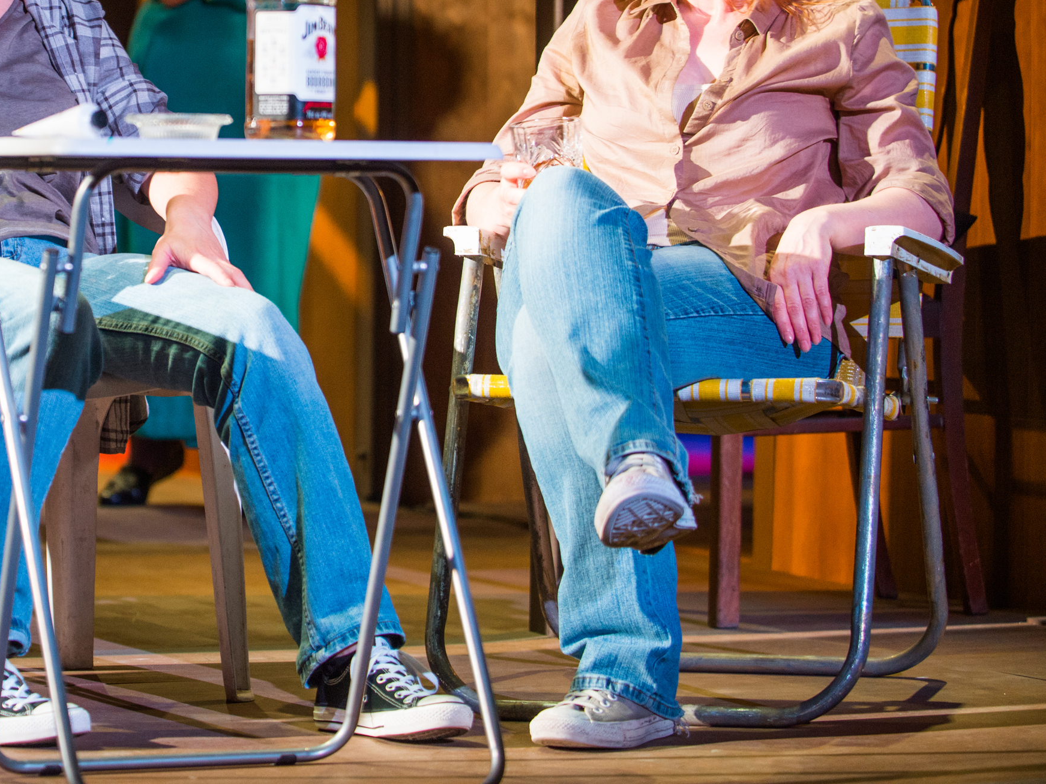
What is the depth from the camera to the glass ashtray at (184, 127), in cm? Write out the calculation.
Edge pixels: (125, 120), (231, 121)
Physical size across the view ≈ 13.6 cm
Apparent size = √((231 - 125)² + (121 - 120)²) = 106 px
Focal length ≈ 7290 px
Depth = focal length · physical size / apparent size = 7290 · 13.6 / 106 = 935.3 cm
